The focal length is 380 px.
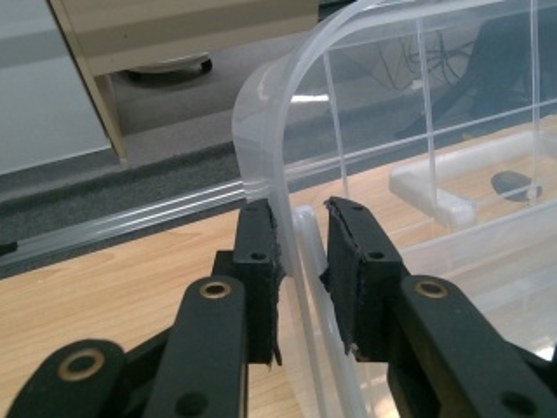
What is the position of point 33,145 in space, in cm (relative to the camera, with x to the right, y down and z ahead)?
(-79.6, -20.7, 119.0)

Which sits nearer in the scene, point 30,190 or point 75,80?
point 75,80

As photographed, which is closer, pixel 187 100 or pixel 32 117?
pixel 32 117

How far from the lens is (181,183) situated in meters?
1.272

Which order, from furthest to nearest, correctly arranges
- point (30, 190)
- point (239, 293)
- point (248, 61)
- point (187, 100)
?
point (248, 61)
point (187, 100)
point (30, 190)
point (239, 293)

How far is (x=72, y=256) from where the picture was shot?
1.104 meters

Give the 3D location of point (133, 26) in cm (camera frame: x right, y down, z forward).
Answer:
(-43.2, -54.0, 109.8)

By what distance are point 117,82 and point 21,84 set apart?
701mm

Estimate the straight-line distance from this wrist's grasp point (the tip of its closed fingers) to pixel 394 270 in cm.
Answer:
4.1

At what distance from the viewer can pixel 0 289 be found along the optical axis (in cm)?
33.3

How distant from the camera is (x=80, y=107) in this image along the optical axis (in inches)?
45.97

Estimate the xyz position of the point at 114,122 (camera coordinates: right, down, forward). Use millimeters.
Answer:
(-568, -297, 1277)

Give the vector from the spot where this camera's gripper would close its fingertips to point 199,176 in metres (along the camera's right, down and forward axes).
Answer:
(-0.279, -0.118, 1.178)

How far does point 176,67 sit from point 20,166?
77.5cm

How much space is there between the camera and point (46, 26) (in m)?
0.987

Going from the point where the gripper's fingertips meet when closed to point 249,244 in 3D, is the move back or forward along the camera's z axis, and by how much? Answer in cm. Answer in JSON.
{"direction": "back", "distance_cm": 2.9}

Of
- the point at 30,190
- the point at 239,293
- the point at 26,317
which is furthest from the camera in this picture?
the point at 30,190

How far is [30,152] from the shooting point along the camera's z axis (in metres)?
1.200

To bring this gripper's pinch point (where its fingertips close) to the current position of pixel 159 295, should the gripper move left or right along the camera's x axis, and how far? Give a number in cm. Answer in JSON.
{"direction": "left", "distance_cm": 11.1}

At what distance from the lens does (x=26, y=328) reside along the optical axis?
309mm

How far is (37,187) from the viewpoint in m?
1.273

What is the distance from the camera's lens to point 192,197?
4.012ft

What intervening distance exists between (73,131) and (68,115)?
0.193 feet

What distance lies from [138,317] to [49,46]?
1.033 metres

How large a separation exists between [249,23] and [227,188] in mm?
543

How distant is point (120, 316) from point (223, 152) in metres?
1.104

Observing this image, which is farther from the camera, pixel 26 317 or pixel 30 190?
pixel 30 190
